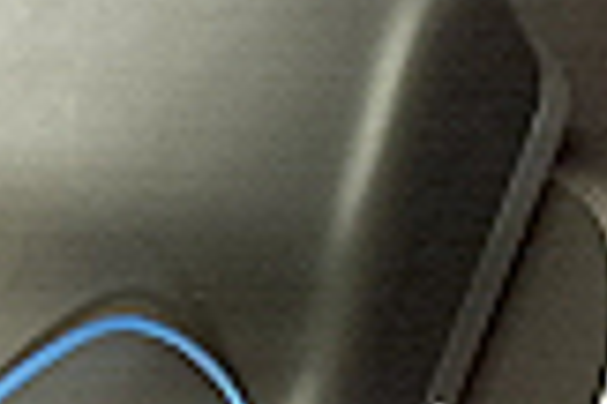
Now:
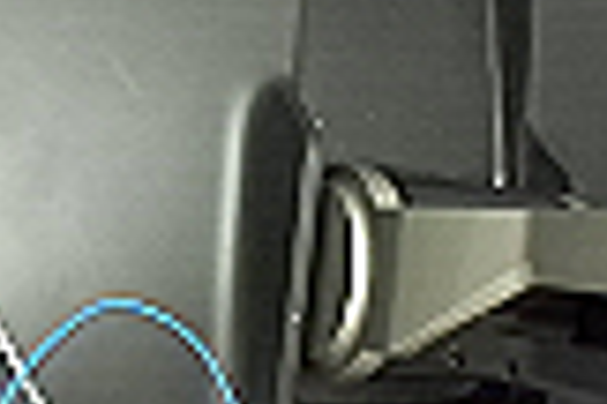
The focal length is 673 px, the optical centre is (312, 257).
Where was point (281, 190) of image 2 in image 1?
[465, 171]
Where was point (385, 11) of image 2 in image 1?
out of view
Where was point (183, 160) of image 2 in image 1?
[296, 74]
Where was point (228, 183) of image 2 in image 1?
[366, 133]
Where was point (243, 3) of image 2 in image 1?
out of view
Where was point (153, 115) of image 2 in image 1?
out of view
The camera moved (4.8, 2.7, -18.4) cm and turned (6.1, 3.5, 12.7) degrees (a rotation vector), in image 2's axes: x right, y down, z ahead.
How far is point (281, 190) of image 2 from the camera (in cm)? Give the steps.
Match in image 1: (465, 171)
Lens distortion: small
Corrected for the turn = (465, 171) rotated by (-6.1, -3.5, -12.7) degrees = (407, 217)
Disparity in x = 407 − 281 = 126 px
Pixels from centre = 407 − 312 = 95 px
Depth = (focal length × move right − pixels from centre × move ahead) ÷ disparity = (673 × 4.8 − 95 × (-18.4)) ÷ 126 = (3230.4 − (-1748)) ÷ 126 = 4978.4 ÷ 126 = 39.5 cm
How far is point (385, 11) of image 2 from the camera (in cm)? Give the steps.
Match in image 1: out of view, so can't triangulate
Estimated depth ≈ 50.2 cm
